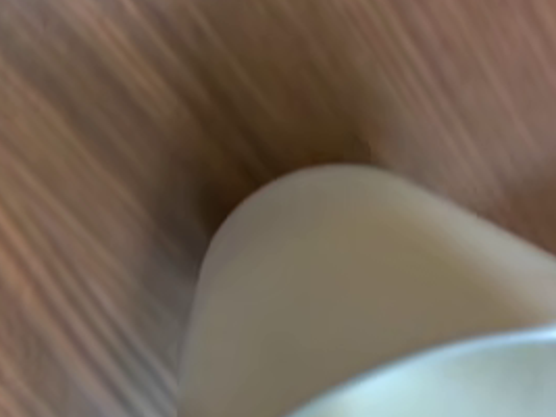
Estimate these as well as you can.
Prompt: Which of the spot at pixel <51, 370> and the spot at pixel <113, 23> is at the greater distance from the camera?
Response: The spot at pixel <51, 370>.

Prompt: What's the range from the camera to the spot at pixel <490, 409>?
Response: 0.149 meters.

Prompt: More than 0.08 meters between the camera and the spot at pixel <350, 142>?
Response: Yep.

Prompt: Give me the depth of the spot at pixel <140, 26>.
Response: 0.139 meters.

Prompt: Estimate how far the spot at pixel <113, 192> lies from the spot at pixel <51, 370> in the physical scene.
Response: 0.053 meters.

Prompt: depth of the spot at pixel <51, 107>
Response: 0.142 meters.

